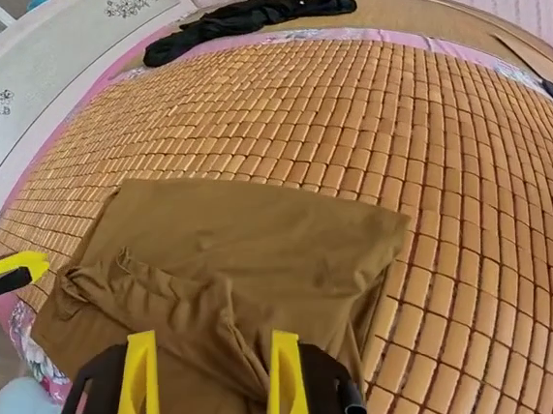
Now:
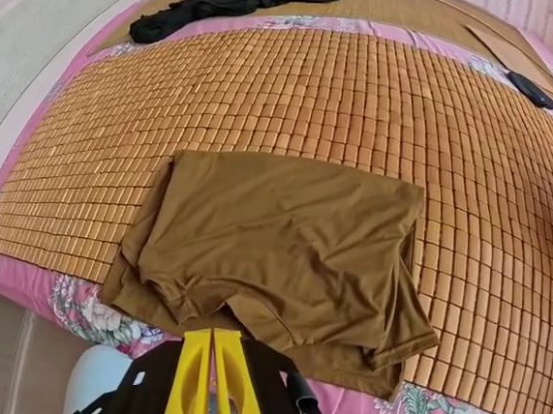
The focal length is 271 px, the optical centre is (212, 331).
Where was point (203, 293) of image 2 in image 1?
[98, 344]
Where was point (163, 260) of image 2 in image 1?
[82, 298]
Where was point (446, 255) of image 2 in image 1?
[435, 326]
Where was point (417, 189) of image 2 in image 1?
[399, 218]
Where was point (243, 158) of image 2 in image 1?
[181, 185]
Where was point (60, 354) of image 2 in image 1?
hidden
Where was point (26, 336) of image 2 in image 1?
hidden
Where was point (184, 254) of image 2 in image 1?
[95, 297]
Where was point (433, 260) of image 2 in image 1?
[409, 333]
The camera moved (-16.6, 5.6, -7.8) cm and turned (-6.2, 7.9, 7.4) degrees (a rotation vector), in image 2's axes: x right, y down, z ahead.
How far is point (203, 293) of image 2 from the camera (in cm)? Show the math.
In image 1: (98, 344)
Lens distortion: too large to triangulate
Depth: about 36.8 cm
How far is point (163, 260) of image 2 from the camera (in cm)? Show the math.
In image 1: (82, 298)
Lens distortion: too large to triangulate
Depth: about 39.3 cm
